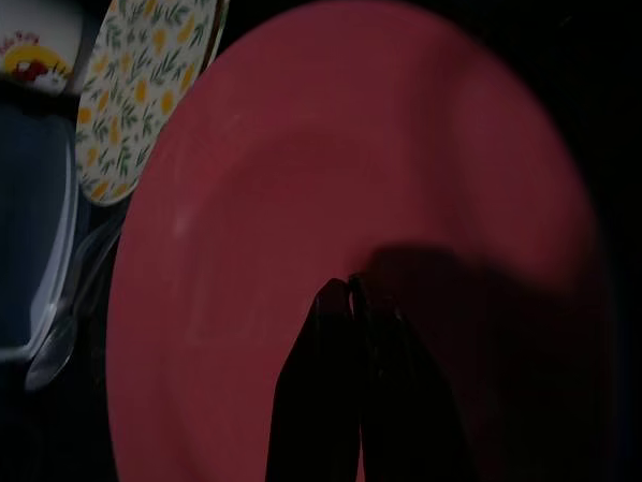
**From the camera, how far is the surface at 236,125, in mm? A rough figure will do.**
183

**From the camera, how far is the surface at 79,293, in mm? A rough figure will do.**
334

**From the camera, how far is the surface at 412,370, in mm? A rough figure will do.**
73

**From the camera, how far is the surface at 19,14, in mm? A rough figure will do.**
322

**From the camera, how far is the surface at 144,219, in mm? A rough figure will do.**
223

